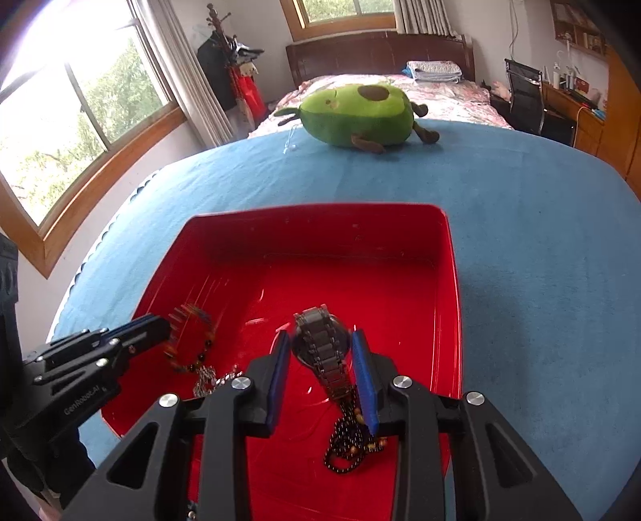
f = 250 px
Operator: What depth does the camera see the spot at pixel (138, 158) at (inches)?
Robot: 44.2
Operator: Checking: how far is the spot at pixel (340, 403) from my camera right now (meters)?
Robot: 0.155
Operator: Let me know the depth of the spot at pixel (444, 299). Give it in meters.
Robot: 0.162
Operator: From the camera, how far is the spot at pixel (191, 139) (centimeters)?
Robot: 149.9
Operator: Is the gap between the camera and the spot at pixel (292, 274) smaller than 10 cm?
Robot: No.
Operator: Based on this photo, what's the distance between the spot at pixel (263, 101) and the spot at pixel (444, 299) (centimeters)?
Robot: 231.9
